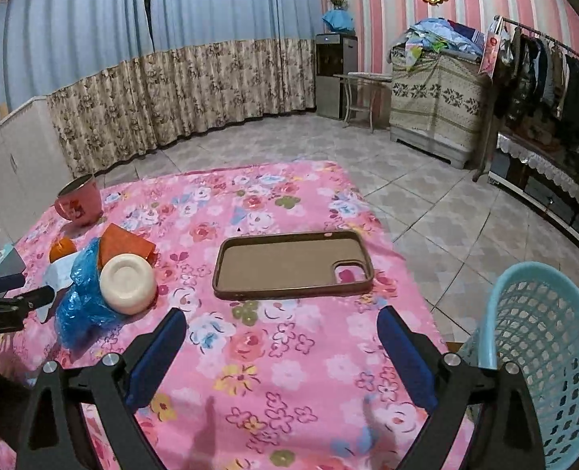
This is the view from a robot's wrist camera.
> Give a pixel on the brown phone case, and its distance along the optical axis in m.
(293, 264), 0.24 m
> Any bag in view? True or false?
true
